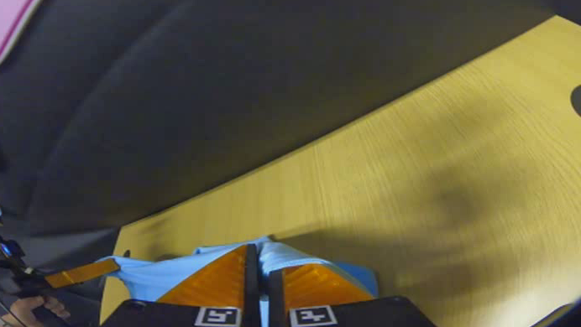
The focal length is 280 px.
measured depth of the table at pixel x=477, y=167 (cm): 20.2
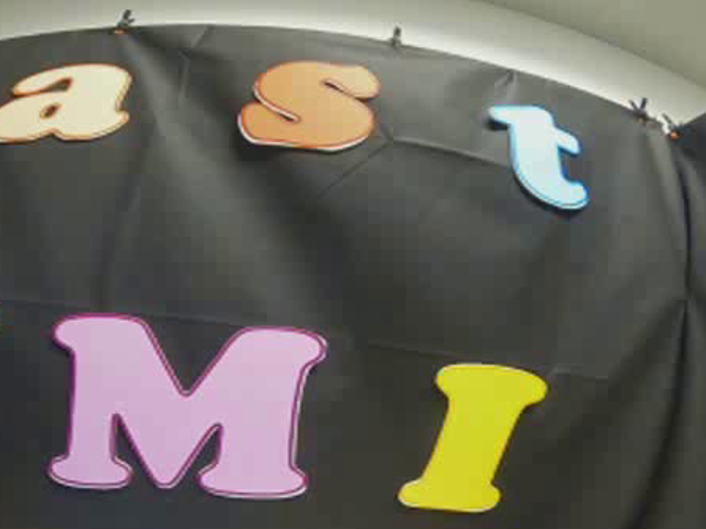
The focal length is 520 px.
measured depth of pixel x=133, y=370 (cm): 60.1
